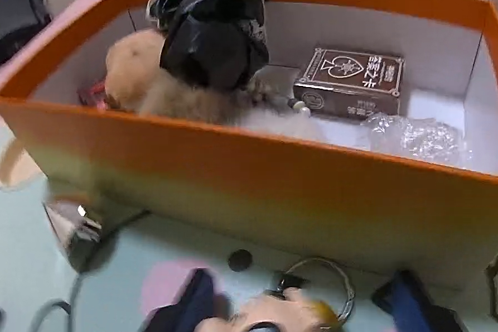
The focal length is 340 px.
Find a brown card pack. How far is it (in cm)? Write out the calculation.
Position in the image: (347, 82)
Endpoints: (297, 79), (401, 89)
Span in the image = sqrt((401 - 297)^2 + (89 - 79)^2) = 104 px
True span ≈ 5.3 cm
Depth = focal length * true span / span in the image = 340 * 5.3 / 104 = 17.3 cm
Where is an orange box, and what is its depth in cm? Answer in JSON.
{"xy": [280, 177], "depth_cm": 9.1}
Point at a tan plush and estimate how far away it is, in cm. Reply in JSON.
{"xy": [135, 71], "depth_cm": 14.0}
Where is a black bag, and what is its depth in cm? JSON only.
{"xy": [213, 38], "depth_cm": 12.1}
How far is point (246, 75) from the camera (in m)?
0.140
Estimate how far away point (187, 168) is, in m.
0.103
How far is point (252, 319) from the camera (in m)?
0.094
